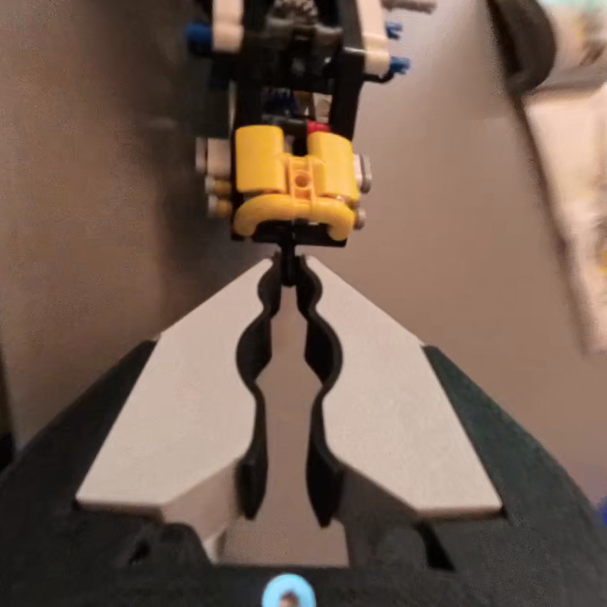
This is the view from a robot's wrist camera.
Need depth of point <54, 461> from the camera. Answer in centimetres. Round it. 7 cm
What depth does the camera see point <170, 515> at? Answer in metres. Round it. 0.06 m
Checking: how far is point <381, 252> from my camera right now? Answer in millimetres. 227 mm
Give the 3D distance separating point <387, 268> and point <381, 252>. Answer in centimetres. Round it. 1 cm
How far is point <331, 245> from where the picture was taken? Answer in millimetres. 154 mm
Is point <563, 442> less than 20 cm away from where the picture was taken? no
